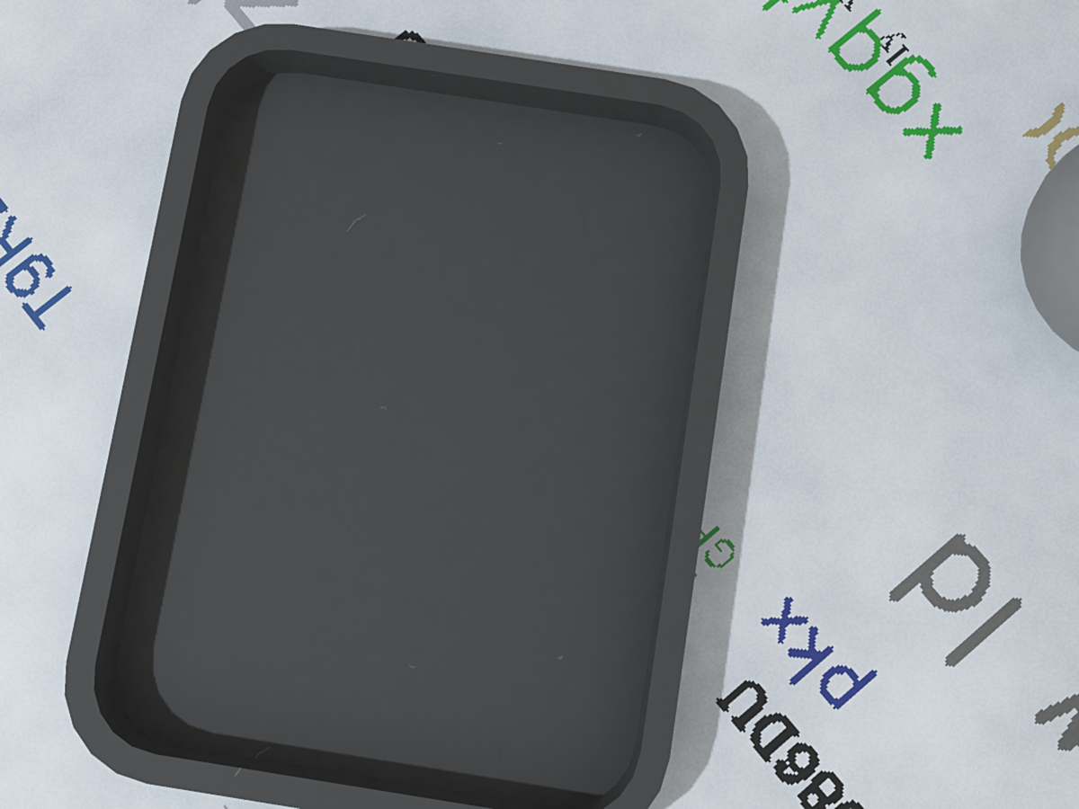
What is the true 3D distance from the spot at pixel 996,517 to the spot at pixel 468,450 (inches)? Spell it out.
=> Six inches.
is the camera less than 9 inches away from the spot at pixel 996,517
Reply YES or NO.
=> NO.
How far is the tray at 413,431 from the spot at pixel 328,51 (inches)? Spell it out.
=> Four inches.
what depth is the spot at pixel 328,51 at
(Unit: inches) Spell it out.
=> Thirteen inches.
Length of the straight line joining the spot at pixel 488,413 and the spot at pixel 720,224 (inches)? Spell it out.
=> Three inches.
